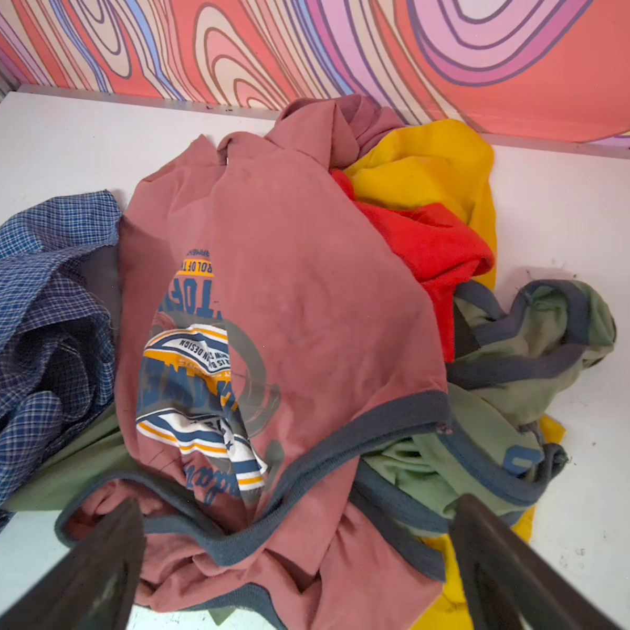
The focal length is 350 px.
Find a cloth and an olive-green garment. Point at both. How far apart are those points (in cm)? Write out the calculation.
Cloth: pixel (10, 353), depth ≈ 26.2 cm
Olive-green garment: pixel (531, 357), depth ≈ 25.5 cm
Gap across the image ≈ 38.2 cm
Depth gap = 26.2 − 25.5 = 0.7 cm
Straight-line distance = √(gap across the image² + depth gap²) = √(38.2² + 0.7²) = 38.2 cm
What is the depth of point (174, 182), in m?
0.384
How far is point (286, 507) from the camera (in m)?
0.209
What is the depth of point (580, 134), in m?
0.400
